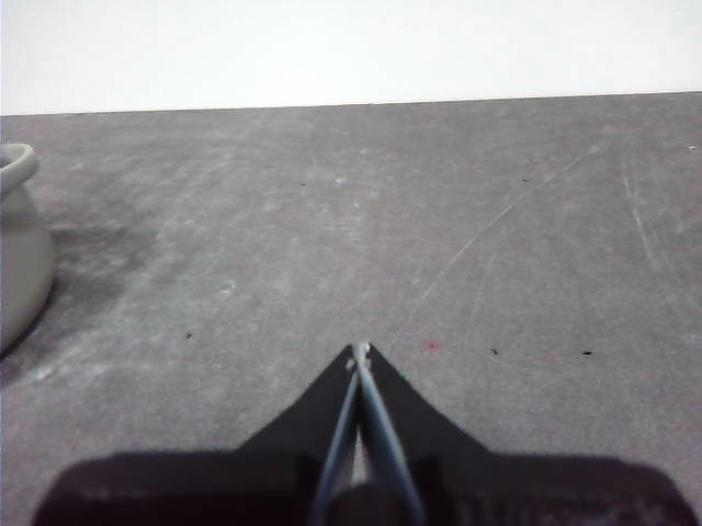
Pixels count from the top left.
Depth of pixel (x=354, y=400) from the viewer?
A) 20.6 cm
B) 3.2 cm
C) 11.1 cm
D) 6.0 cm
C
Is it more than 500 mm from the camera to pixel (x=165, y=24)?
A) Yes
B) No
A
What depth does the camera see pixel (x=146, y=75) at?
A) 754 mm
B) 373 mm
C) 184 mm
A
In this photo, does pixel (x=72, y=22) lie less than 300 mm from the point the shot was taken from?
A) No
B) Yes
A
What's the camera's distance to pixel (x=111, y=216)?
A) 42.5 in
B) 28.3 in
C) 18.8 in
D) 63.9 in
C
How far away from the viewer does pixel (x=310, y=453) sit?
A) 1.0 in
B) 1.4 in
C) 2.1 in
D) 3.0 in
D
